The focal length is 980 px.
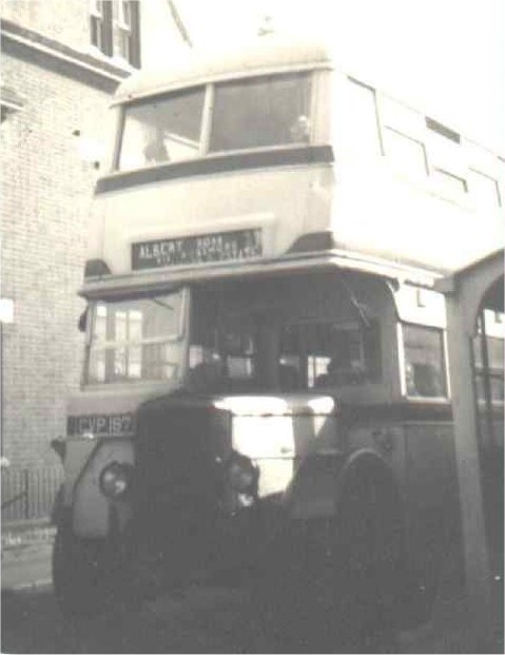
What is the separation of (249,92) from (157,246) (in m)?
1.34

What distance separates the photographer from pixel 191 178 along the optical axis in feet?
24.2

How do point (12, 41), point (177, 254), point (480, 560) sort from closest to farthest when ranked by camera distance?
1. point (480, 560)
2. point (177, 254)
3. point (12, 41)

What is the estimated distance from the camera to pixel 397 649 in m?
6.53

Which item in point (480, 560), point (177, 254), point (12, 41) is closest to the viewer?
point (480, 560)

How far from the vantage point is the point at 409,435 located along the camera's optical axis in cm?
712

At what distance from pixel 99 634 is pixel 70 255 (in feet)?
25.2

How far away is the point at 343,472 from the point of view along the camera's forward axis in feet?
21.3

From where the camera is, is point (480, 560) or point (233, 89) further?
point (233, 89)

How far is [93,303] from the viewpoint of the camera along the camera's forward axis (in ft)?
24.9

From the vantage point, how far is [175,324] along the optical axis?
7035mm

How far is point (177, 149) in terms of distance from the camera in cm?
773

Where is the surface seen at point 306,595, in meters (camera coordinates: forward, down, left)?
(6.29, 1.71, -0.34)

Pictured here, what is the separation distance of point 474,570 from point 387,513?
0.92m

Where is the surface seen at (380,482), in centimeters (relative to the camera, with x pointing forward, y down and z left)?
(689, 109, -89)

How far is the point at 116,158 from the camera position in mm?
8008

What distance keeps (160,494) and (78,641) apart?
1223 millimetres

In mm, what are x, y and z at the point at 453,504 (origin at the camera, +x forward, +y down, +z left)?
(7629, 1374, -1562)

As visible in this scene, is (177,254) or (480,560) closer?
(480,560)

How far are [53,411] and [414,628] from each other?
7.29 meters

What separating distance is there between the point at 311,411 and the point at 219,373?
74 centimetres

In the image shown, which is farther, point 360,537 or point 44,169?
point 44,169

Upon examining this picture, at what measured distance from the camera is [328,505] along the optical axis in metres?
6.42
